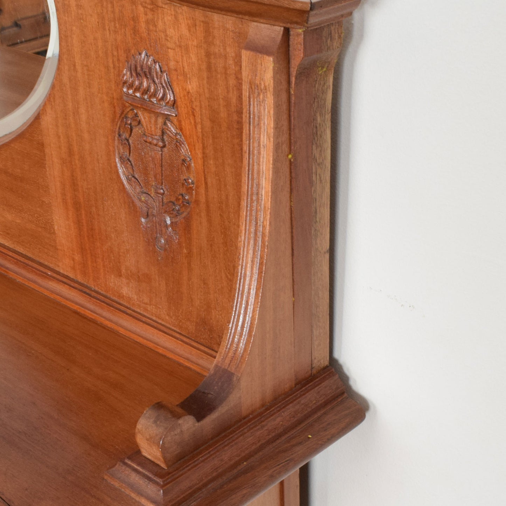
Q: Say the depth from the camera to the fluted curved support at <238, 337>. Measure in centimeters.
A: The depth is 87.3 cm.
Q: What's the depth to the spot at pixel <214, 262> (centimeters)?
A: The spot at pixel <214, 262> sits about 93.3 cm away.
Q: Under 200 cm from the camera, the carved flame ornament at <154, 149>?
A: Yes.
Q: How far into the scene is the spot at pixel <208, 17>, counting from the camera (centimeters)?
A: 84.2 cm or so.
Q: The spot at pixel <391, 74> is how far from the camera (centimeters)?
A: That's 84.4 cm.
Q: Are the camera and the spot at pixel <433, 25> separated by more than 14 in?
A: Yes.
